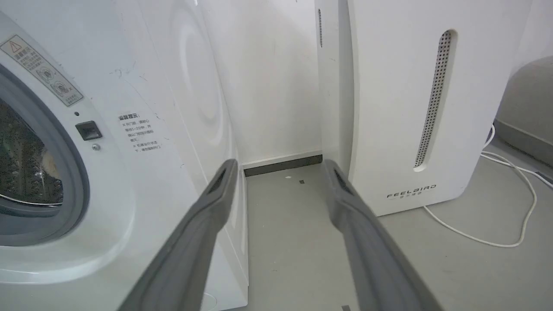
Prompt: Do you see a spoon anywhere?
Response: no

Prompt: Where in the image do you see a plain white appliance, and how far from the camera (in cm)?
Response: x=389, y=108, 43.2cm

